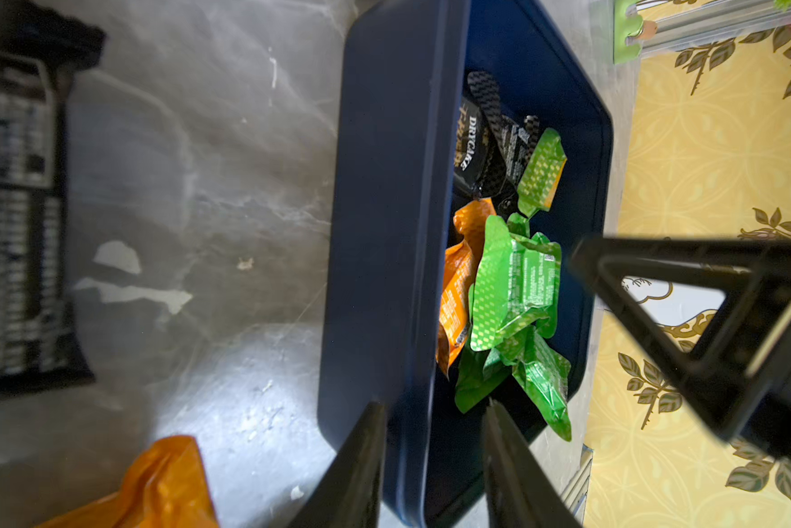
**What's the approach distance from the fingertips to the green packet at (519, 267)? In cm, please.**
9.0

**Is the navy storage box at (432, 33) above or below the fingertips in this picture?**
above

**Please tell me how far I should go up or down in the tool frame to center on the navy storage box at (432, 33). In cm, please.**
up: 10.1

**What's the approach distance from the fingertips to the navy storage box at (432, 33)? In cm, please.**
4.2

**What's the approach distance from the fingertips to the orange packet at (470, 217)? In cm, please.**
10.1

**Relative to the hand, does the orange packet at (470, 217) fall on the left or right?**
right

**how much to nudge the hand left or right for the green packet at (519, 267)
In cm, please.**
right: 5.2

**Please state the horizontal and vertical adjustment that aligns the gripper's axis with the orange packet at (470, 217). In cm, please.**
right: 2.4 and up: 2.5

